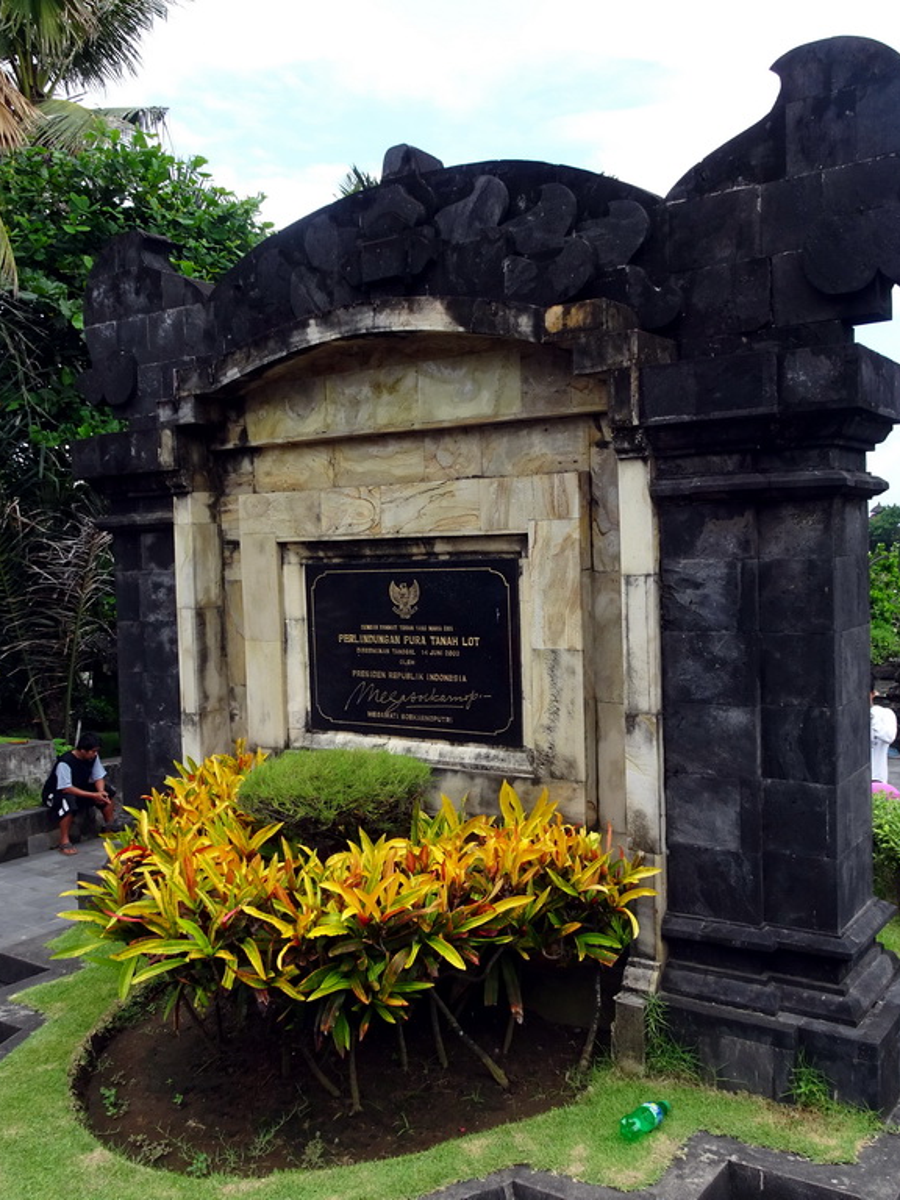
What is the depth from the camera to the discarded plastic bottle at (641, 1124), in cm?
430.5
